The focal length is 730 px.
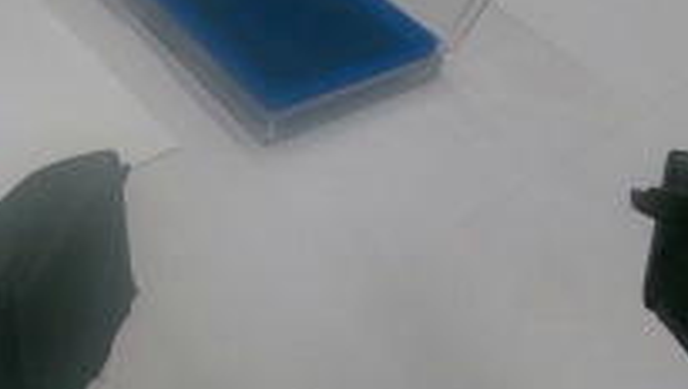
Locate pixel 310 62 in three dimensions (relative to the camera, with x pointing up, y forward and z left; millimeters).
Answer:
(48, 260, 12)

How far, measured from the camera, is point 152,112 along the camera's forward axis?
0.807 ft

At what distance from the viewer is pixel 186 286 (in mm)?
199

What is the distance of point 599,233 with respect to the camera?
0.820 feet

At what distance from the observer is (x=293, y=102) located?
24.1 centimetres

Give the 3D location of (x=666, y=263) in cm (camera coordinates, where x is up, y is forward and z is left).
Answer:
(-0.9, 9.3, -4.1)

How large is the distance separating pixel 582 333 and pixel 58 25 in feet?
0.694

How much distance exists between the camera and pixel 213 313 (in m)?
0.196

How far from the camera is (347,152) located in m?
0.252

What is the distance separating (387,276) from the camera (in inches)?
8.54

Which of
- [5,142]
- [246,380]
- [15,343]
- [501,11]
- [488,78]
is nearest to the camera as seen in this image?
[15,343]

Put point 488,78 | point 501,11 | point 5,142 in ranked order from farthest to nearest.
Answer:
point 501,11 → point 488,78 → point 5,142

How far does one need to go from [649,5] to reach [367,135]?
212 mm

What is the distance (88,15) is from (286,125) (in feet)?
0.317

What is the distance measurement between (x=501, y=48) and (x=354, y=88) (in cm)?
9.6

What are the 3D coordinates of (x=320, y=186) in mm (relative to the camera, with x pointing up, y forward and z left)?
(3, 238, 8)

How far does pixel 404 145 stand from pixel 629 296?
89 mm

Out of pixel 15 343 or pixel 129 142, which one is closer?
pixel 15 343

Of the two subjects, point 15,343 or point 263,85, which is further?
point 263,85

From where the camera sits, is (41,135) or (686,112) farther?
(686,112)

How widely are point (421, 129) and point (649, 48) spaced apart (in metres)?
0.151

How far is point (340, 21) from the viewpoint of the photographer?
0.925ft

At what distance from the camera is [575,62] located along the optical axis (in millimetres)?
326
